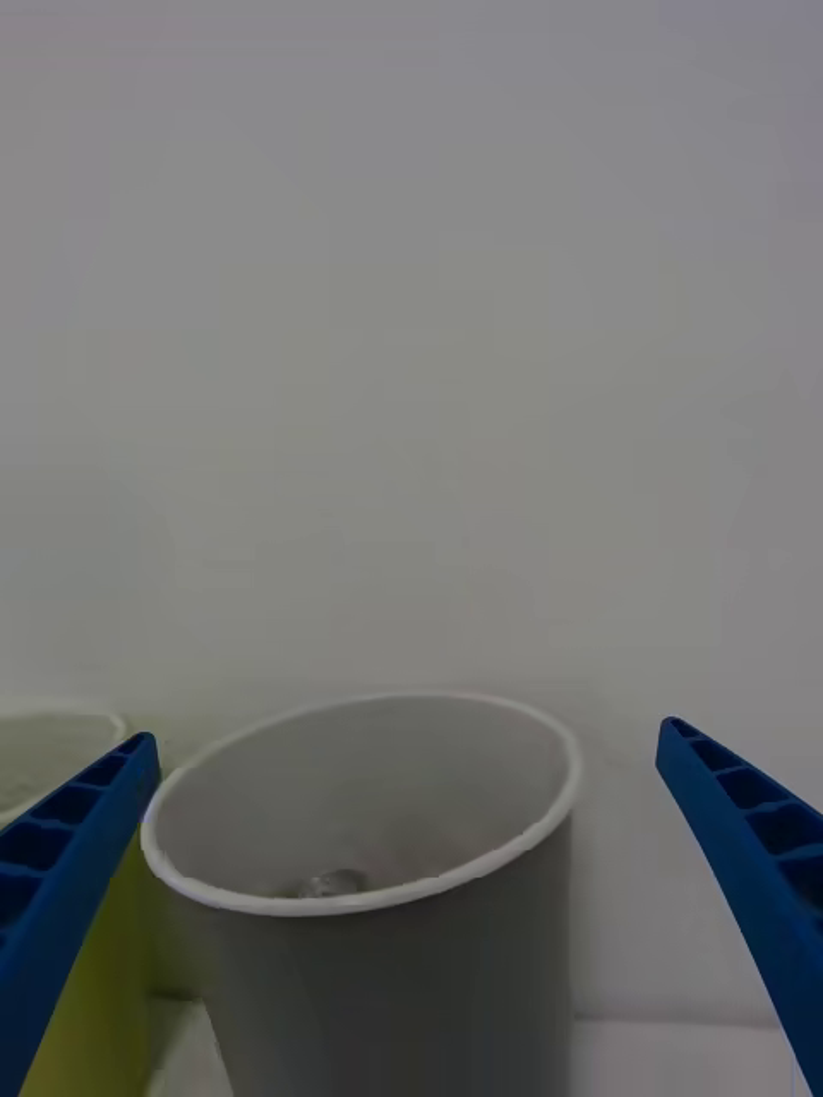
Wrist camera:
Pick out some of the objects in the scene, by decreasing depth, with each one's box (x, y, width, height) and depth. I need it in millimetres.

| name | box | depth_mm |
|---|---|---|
| small metal object | [297, 869, 72, 29] | 413 |
| gray cup | [142, 694, 439, 403] | 233 |

